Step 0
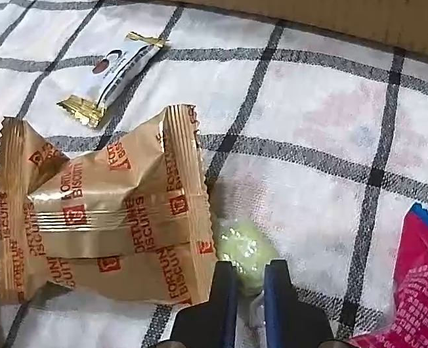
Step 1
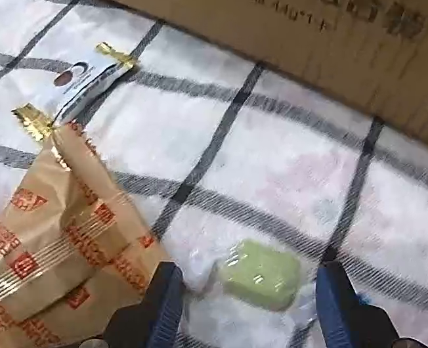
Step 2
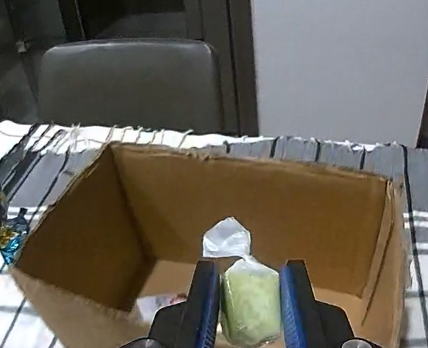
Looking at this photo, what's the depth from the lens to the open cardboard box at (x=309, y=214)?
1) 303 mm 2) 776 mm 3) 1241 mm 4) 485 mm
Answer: 1) 303 mm
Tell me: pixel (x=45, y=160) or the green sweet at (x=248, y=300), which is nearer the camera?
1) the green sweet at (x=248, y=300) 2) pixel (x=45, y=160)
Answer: 1) the green sweet at (x=248, y=300)
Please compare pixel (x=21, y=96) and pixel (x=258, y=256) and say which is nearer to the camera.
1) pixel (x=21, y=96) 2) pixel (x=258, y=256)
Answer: 2) pixel (x=258, y=256)
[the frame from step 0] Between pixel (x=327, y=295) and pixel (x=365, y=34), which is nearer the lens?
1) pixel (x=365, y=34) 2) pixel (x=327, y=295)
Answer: 2) pixel (x=327, y=295)
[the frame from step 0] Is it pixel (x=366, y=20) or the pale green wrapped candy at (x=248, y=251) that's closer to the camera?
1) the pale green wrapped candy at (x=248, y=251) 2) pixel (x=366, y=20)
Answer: 1) the pale green wrapped candy at (x=248, y=251)
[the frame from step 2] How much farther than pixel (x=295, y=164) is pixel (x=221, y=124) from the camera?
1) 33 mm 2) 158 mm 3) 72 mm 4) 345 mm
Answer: 4) 345 mm
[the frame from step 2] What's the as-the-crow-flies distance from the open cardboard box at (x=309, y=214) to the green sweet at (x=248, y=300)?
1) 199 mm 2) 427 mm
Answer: 1) 199 mm
